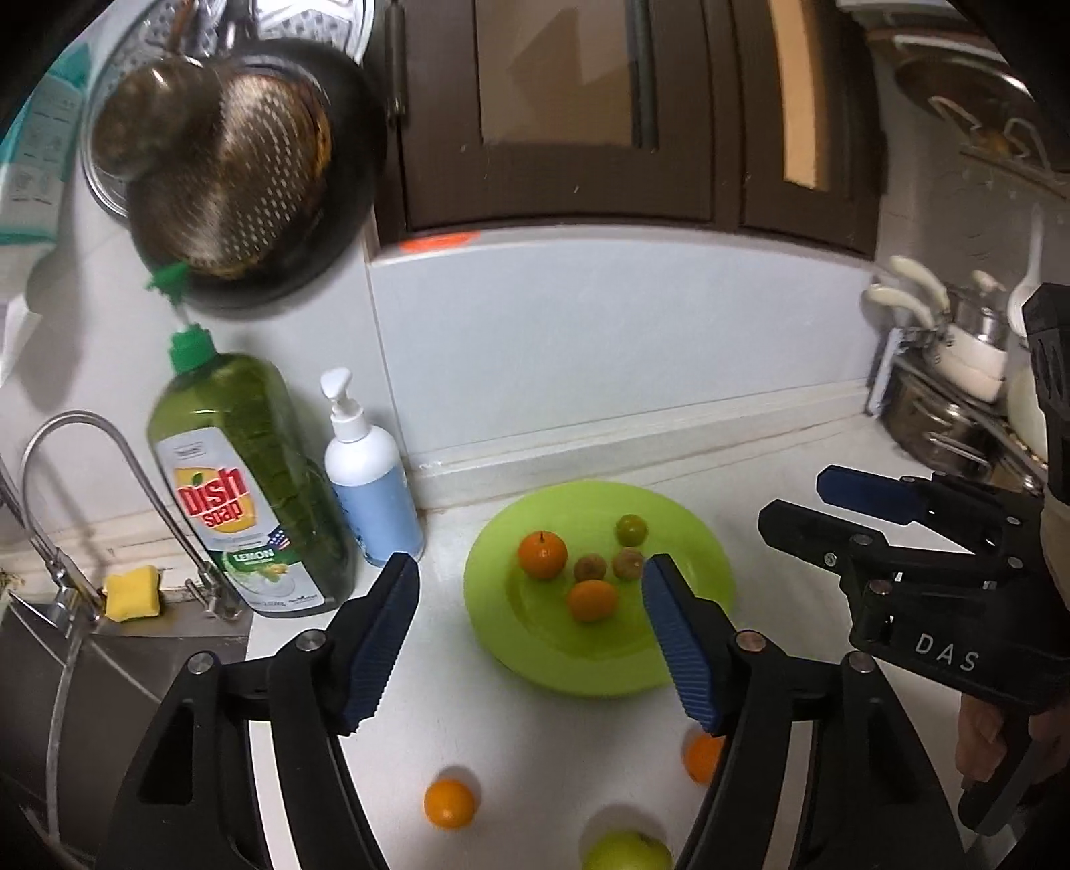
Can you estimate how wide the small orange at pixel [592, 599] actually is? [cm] 3.9 centimetres
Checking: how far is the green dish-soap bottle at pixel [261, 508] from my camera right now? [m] 0.235 metres
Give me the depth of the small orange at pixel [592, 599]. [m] 0.290 metres
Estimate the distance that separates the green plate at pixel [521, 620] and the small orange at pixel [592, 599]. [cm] 5.8 centimetres
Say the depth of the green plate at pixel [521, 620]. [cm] 30.2 centimetres
